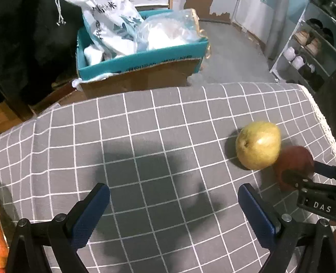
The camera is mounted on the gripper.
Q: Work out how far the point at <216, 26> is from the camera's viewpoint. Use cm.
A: It's roughly 123.3 cm from the lens.
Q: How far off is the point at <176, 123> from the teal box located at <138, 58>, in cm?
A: Looks like 21.1 cm.
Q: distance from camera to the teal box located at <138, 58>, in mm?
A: Its depth is about 330 mm.
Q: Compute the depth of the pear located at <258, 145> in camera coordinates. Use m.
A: 0.162 m or so.
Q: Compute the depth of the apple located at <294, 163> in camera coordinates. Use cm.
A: Looks like 16.4 cm.
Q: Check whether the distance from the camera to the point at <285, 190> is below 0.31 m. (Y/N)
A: Y
